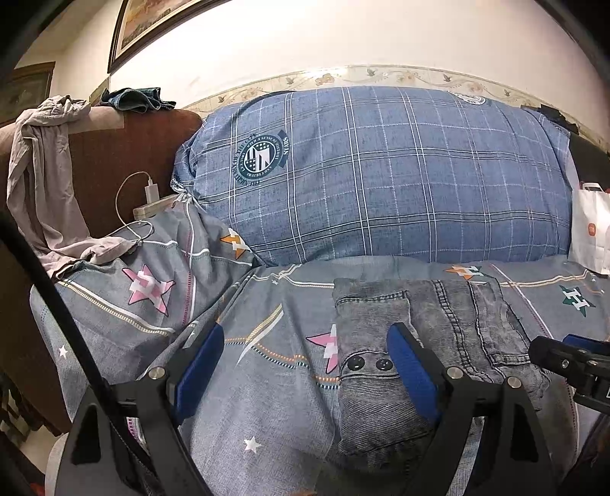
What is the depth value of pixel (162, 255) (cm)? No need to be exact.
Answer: 39
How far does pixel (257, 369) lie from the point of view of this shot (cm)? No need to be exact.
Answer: 27
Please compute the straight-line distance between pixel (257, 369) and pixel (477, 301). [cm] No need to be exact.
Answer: 27
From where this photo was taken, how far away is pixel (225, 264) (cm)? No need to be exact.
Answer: 49
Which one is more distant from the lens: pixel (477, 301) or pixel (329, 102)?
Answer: pixel (329, 102)
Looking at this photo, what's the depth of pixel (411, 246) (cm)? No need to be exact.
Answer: 47
